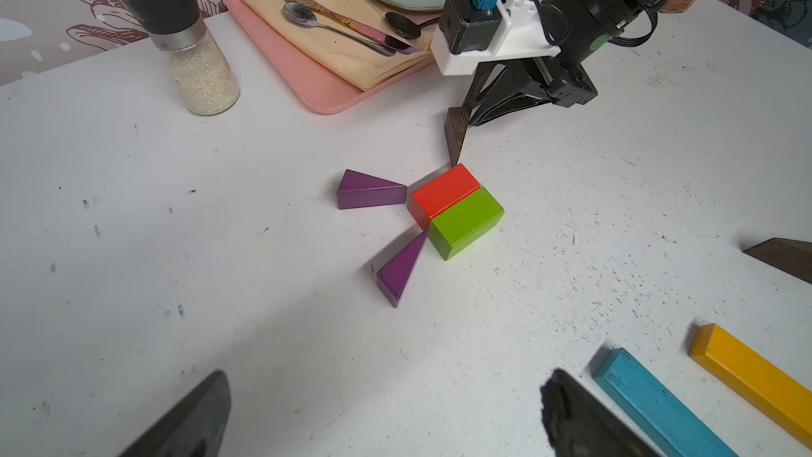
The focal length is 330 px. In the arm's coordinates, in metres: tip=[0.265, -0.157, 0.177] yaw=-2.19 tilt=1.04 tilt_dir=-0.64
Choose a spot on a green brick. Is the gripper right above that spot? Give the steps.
Green brick: pixel (476, 214)
Going straight down, the gripper lands at: (379, 407)
Error right in the image ≈ 0.082 m
Error up in the image ≈ 0.132 m
Image right, in the arm's axes = (cos(yaw), sin(yaw)) = (cos(-2.19), sin(-2.19)) = (-0.580, -0.814)
Image up, in the arm's axes = (-sin(yaw), cos(yaw)) = (0.814, -0.580)
Move = error right × image right + error up × image up = 0.082 × (-0.580, -0.814) + 0.132 × (0.814, -0.580) = (0.060, -0.143) m
Target = tip + move = (0.265, -0.157) + (0.060, -0.143) = (0.325, -0.300) m
Distance to move = √(0.060² + (-0.143)²) = 0.155 m
Lined up (within 0.02 m)? 0.155 ≥ 0.02, so no
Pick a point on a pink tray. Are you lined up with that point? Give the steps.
Pink tray: pixel (327, 95)
Going straight down, the gripper lands at: (379, 407)
Error right in the image ≈ -0.062 m
Error up in the image ≈ 0.294 m
Image right, in the arm's axes = (cos(yaw), sin(yaw)) = (cos(-2.19), sin(-2.19)) = (-0.580, -0.814)
Image up, in the arm's axes = (-sin(yaw), cos(yaw)) = (0.814, -0.580)
Move = error right × image right + error up × image up = -0.062 × (-0.580, -0.814) + 0.294 × (0.814, -0.580) = (0.275, -0.120) m
Target = tip + move = (0.265, -0.157) + (0.275, -0.120) = (0.540, -0.277) m
Distance to move = √(0.275² + (-0.120)²) = 0.300 m
Lined up (within 0.02 m)? 0.300 ≥ 0.02, so no
